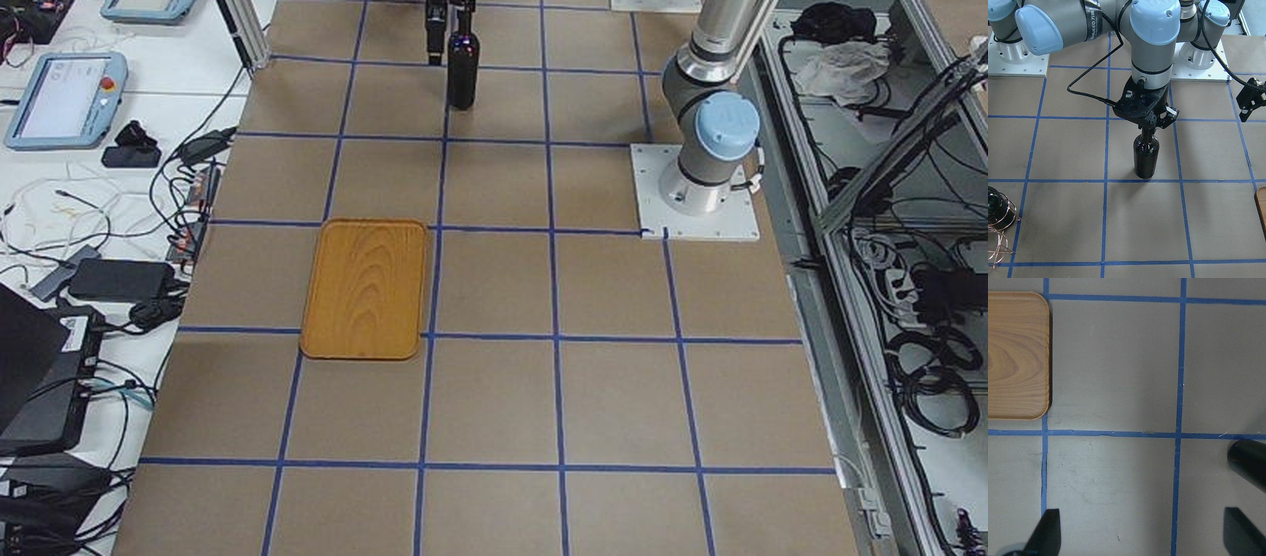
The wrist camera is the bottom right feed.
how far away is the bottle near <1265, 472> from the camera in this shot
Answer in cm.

36.5

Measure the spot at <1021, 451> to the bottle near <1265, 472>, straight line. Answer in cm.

39.5

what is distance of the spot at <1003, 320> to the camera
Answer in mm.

463

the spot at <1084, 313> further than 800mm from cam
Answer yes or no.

No.

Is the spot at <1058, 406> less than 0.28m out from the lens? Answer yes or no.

No.

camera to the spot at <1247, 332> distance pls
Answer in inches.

18.9

